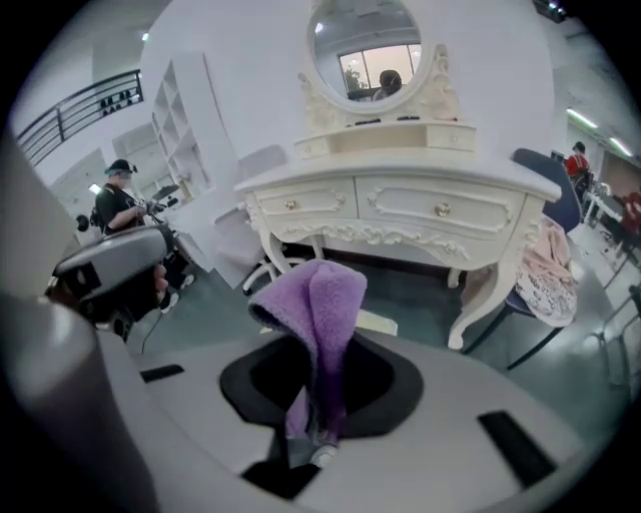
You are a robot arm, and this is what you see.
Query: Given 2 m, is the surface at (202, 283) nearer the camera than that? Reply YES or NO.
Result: YES
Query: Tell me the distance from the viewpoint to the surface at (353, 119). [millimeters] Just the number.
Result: 505
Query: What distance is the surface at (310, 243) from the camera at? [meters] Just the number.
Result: 1.218
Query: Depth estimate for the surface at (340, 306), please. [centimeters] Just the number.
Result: 8.9
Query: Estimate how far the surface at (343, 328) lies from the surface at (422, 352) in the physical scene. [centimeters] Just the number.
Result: 4.6
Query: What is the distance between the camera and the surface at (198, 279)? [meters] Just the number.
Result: 1.420
